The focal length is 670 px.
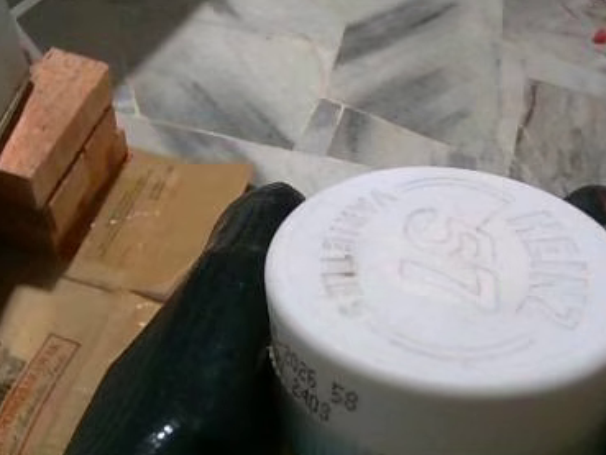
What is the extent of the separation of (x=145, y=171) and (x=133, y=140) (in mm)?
65

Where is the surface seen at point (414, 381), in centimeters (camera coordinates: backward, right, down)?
(-5.5, 0.9, 1.3)

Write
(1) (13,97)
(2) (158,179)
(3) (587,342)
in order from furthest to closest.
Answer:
1. (2) (158,179)
2. (1) (13,97)
3. (3) (587,342)

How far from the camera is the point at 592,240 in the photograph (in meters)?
0.07

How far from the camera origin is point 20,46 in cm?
79.4

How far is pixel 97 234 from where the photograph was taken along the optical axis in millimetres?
948

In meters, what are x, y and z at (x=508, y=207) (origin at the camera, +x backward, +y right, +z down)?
(-0.072, 0.023, -0.002)

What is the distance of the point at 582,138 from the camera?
1134 mm

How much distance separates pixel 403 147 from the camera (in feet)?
3.56

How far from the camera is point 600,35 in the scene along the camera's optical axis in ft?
4.27

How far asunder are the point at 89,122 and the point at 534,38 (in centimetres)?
87.7

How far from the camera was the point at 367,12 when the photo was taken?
1.26 metres

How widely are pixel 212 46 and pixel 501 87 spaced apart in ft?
1.73

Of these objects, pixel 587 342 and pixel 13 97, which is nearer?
pixel 587 342

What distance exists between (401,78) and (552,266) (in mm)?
1153

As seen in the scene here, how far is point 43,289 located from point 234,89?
437mm

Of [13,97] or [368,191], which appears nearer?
[368,191]

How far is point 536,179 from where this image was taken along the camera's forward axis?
1068 millimetres

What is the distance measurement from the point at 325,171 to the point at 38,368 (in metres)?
0.48

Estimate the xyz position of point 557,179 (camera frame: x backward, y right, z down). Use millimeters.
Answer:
(-1074, 427, -80)

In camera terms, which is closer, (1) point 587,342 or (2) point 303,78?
(1) point 587,342

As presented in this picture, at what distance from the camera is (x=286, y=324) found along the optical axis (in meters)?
0.06

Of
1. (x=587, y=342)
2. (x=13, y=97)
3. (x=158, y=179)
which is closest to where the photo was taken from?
(x=587, y=342)
